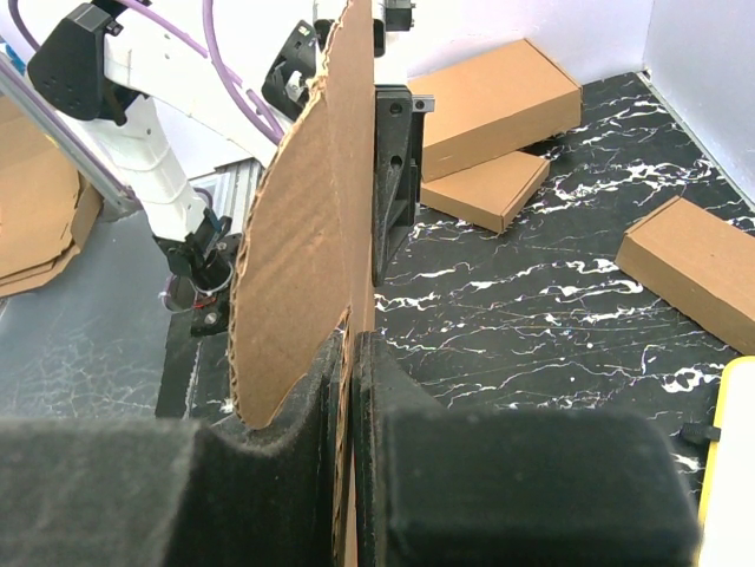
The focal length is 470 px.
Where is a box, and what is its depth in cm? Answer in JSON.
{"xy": [696, 260], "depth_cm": 51.5}
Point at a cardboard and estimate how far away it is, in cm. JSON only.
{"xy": [488, 194], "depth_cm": 67.8}
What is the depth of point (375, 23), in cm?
27.0
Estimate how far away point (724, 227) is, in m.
0.530
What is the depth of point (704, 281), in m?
0.497
